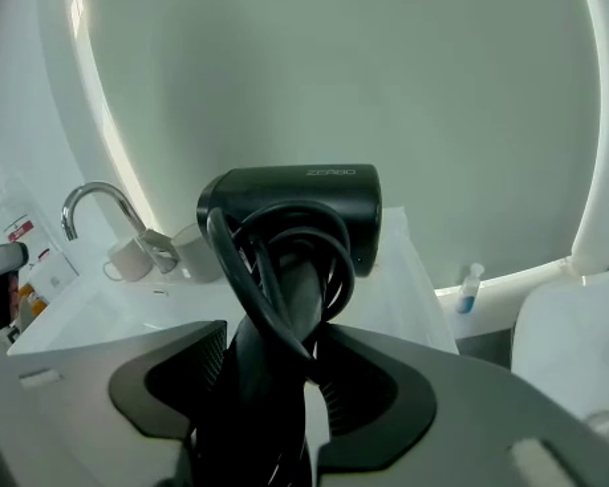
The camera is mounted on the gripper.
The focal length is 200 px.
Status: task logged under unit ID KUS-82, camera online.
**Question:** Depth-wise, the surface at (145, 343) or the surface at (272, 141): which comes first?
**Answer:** the surface at (145, 343)

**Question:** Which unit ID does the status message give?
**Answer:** The unit ID given is KUS-82.

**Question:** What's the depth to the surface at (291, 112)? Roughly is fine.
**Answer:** 37 centimetres

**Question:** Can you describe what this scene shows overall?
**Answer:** A gripper holds a black hair dryer with its cord looped around it, above a white bathroom counter. Behind it are a curved chrome faucet, a couple of light-coloured cups and a large mirror with a glowing edge. A small clear bottle with blue liquid stands to the right.

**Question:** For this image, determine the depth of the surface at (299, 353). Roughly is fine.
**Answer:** 9 centimetres

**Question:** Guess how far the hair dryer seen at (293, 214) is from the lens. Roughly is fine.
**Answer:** 11 centimetres

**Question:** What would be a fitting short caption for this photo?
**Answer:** Gripper holding a black hair dryer in a bathroom

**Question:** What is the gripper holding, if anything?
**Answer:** A black hair dryer

